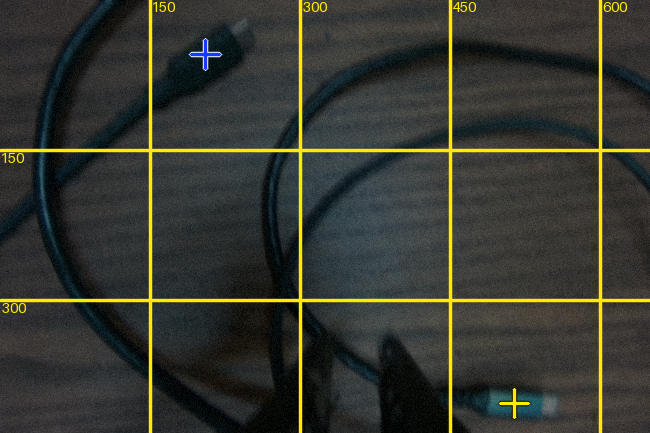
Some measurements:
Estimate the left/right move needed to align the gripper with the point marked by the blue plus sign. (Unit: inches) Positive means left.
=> 2.0
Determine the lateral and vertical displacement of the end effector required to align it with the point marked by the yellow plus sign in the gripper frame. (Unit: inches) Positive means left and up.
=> [-2.1, -1.8]
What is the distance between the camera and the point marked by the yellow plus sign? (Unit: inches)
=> 5.3
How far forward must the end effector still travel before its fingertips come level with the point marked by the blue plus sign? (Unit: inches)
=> 2.7
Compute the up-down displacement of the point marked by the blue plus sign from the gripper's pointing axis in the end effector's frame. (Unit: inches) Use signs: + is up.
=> 2.5
